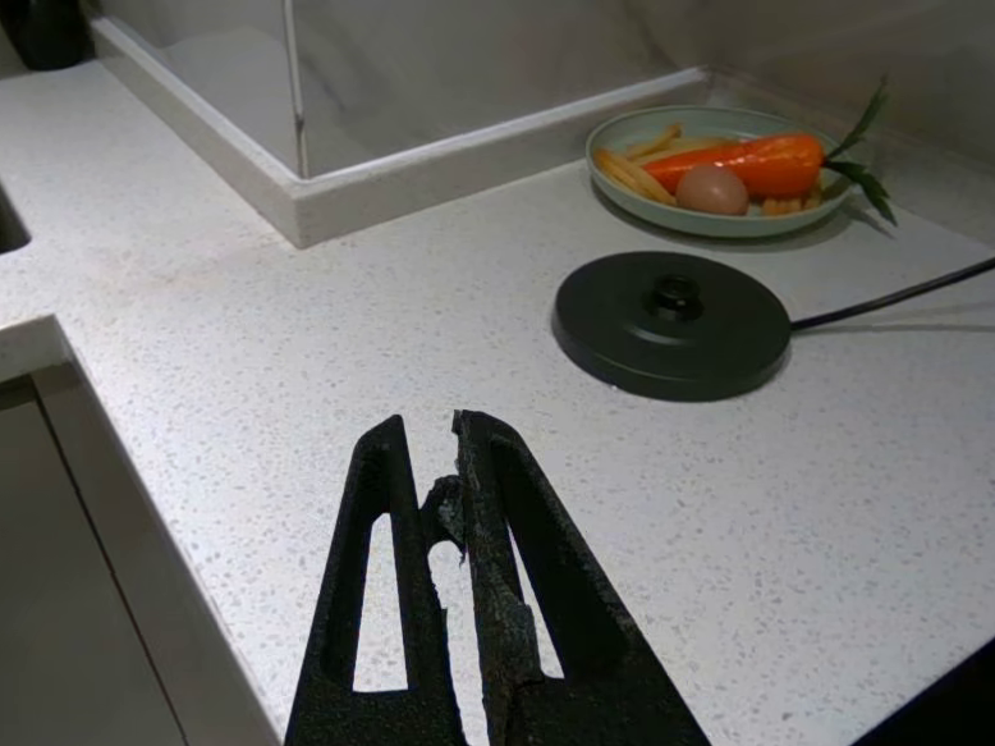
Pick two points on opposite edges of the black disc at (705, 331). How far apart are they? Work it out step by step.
Actual size ≈ 13.9 cm
Edge pixels: (556, 307), (787, 345)
Size in pixels = sqrt((787 - 556)^2 + (345 - 307)^2) = 234 px
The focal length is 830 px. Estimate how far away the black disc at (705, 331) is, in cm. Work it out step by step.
Depth = focal length * actual size / size in pixels = 830 * 13.9 / 234 = 49.3 cm
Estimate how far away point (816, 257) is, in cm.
58.4
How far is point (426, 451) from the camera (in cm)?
45.4
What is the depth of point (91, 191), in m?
0.688
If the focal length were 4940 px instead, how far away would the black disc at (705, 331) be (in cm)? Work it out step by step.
Depth = focal length * actual size / size in pixels = 4940 * 13.9 / 234 = 293.4 cm
